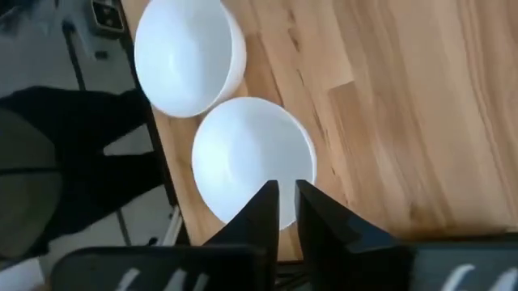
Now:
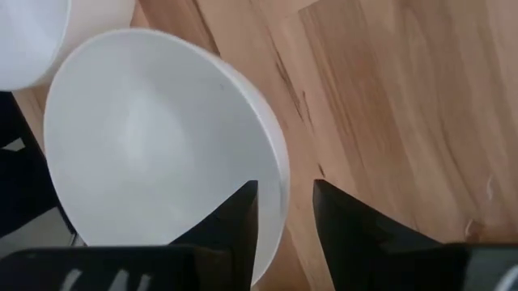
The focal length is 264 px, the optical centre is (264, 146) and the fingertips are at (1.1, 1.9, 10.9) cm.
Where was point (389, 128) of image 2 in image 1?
[369, 151]
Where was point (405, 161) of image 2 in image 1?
[377, 168]
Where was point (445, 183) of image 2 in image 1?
[397, 181]
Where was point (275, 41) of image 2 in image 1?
[314, 103]
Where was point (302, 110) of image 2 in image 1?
[325, 139]
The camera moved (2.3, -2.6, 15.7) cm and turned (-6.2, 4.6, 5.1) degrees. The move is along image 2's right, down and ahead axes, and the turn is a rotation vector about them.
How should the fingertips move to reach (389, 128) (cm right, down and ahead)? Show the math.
Same point in image 1: (369, 151)
Lens distortion: small
With the camera's turn undone = (369, 151) rotated by (6.2, -4.6, -5.1) degrees = (344, 114)
Shift in x = 344 − 389 = -45 px
Pixels from centre = 344 − 264 = 80 px
Depth = (focal length × move right − pixels from centre × move ahead) ÷ shift = (264 × 2.3 − 80 × 15.7) ÷ (-45) = (607.2 − 1256) ÷ (-45) = -648.8 ÷ (-45) = 14.4 cm
Right of the camera = (x − centre x) × depth ÷ focal length = (389 − 264) × 14.4 ÷ 264 = 6.8 cm
Down from the camera = (y − centre y) × depth ÷ focal length = (128 − 146) × 14.4 ÷ 264 = -1.0 cm
From the fingertips = (right, down, depth) − fingertips = (6.8, -1.0, 14.4) − (1.1, 1.9, 10.9) = (5.7, -2.9, 3.5) cm
Would the fingertips close on that exact spot? no
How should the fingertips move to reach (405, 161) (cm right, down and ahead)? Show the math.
Same point in image 1: (377, 168)
Lens distortion: small
With the camera's turn undone = (377, 168) rotated by (6.2, -4.6, -5.1) degrees = (353, 130)
Shift in x = 353 − 405 = -52 px
Pixels from centre = 353 − 264 = 89 px
Depth = (focal length × move right − pixels from centre × move ahead) ÷ shift = (264 × 2.3 − 89 × 15.7) ÷ (-52) = (607.2 − 1397.3) ÷ (-52) = -790.1 ÷ (-52) = 15.2 cm
Right of the camera = (x − centre x) × depth ÷ focal length = (405 − 264) × 15.2 ÷ 264 = 8.1 cm
Down from the camera = (y − centre y) × depth ÷ focal length = (161 − 146) × 15.2 ÷ 264 = 0.9 cm
From the fingertips = (right, down, depth) − fingertips = (8.1, 0.9, 15.2) − (1.1, 1.9, 10.9) = (7.0, -1.0, 4.3) cm
Would the fingertips close on that exact spot? no
